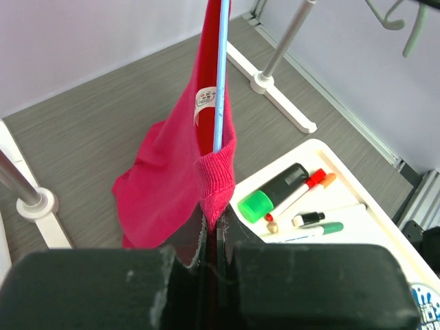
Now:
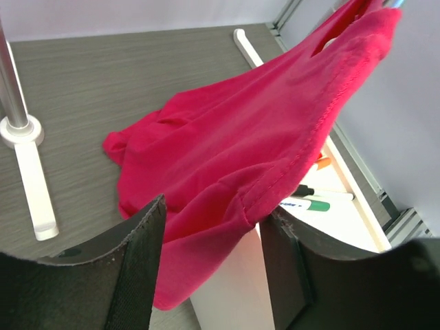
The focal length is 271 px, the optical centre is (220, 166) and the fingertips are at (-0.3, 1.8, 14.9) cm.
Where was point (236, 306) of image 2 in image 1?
out of view
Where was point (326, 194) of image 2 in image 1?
[337, 213]
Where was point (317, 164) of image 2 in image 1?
[321, 184]
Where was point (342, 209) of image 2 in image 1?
[356, 222]
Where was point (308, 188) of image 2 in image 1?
[318, 214]
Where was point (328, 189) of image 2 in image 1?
[338, 207]
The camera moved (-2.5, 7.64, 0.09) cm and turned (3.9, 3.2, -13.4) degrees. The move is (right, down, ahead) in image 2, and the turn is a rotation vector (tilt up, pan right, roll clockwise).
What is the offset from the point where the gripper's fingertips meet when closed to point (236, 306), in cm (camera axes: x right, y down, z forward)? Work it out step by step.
Same point in image 1: out of view, so can't triangulate
Depth ≈ 30.8 cm
Right of the camera ≈ 1.9 cm
Down from the camera ≈ 16.1 cm
From the fingertips = (right, down, depth) - fingertips = (1.9, 16.1, 30.8) - (-0.3, 1.8, 14.9) = (2.2, 14.3, 15.9) cm
Between the fingers? no
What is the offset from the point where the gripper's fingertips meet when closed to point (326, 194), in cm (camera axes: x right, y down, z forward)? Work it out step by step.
Same point in image 1: (337, 213)
Lens distortion: small
With the camera's turn undone = (337, 213) rotated by (-3.9, -3.2, 13.4) degrees = (305, 255)
Shift in y = 255 - 194 = 61 px
Pixels from centre = 255 - 166 = 89 px
Depth = (focal length * move down - pixels from centre * move ahead) / shift = (271 * 7.64 - 89 * 0.09) / 61 = (2070.44 - 8.01) / 61 = 2062.43 / 61 = 33.8 cm
Right of the camera = (x - centre x) * depth / focal length = (326 - 220) * 33.8 / 271 = 13.2 cm
Down from the camera = (y - centre y) * depth / focal length = (194 - 166) * 33.8 / 271 = 3.5 cm
From the fingertips = (right, down, depth) - fingertips = (13.2, 3.5, 33.8) - (-0.3, 1.8, 14.9) = (13.5, 1.7, 18.9) cm
Between the fingers? no
